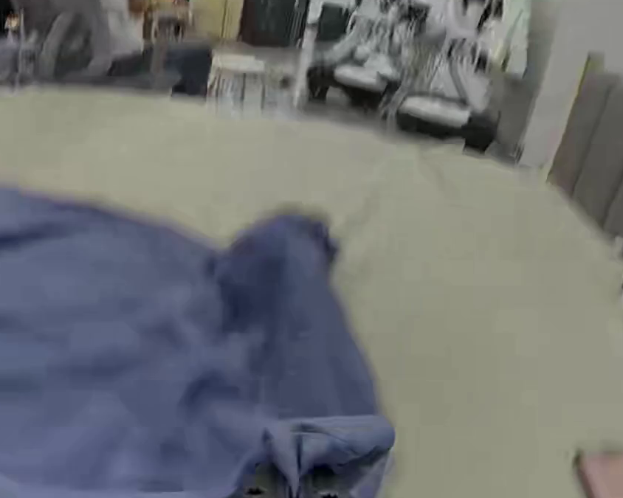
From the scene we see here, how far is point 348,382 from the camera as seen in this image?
271 mm

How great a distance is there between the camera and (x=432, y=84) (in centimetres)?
351.3

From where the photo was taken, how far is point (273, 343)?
0.299 meters

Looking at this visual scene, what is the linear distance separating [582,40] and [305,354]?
3.116 m

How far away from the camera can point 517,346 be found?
380 mm

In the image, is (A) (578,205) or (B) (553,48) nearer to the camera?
(A) (578,205)

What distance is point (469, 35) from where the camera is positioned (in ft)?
7.979

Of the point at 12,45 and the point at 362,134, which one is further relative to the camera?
the point at 12,45

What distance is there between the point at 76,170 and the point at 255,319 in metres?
0.419

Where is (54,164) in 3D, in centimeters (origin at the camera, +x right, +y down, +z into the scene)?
(-39.3, -13.8, 56.4)

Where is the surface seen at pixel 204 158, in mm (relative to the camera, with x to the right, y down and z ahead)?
(-173, -149, 661)

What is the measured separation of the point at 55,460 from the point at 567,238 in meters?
0.777

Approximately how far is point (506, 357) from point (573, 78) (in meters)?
2.938

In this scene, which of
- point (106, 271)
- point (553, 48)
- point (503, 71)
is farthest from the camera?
point (503, 71)

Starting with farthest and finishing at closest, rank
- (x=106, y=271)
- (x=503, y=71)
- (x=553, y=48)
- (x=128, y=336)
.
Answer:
(x=503, y=71) > (x=553, y=48) > (x=106, y=271) > (x=128, y=336)

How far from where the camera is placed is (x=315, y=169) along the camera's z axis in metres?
0.698

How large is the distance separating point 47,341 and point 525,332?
0.448m

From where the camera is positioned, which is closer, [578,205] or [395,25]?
[578,205]

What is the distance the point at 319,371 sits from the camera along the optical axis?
27.3 centimetres

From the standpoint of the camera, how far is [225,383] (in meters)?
0.266

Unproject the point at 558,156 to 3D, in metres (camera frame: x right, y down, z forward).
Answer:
(0.651, -0.255, 0.980)

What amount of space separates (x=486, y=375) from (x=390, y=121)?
337.3cm

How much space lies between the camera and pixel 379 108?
3.614 meters
